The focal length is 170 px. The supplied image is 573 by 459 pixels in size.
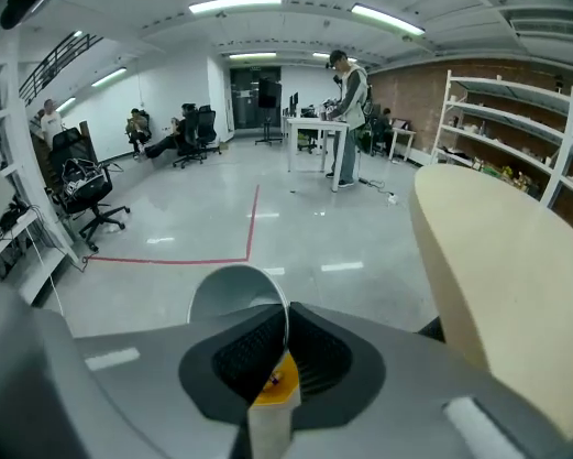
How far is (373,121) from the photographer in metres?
3.236

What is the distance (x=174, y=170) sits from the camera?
2762 mm

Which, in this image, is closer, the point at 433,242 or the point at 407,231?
the point at 433,242

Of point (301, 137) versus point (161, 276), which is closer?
point (161, 276)

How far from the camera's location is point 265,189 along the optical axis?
75.07 inches

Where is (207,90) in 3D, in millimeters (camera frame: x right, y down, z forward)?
(-1908, -3264, 3015)

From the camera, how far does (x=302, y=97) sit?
4.652 meters

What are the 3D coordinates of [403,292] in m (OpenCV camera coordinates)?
(0.678, 0.373, 0.821)

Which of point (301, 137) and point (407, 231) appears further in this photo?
point (301, 137)

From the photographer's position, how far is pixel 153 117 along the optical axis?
3057 mm

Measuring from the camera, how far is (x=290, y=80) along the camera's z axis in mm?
4289

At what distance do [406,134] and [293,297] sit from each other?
477.7cm

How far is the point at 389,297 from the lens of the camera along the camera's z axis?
803 millimetres

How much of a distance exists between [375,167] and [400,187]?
2.998ft

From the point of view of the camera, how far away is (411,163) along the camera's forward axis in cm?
337.0

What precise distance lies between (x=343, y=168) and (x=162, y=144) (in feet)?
10.682

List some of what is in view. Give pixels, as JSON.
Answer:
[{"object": "bin", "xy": [232, 292]}]

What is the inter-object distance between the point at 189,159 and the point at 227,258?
308.1 cm
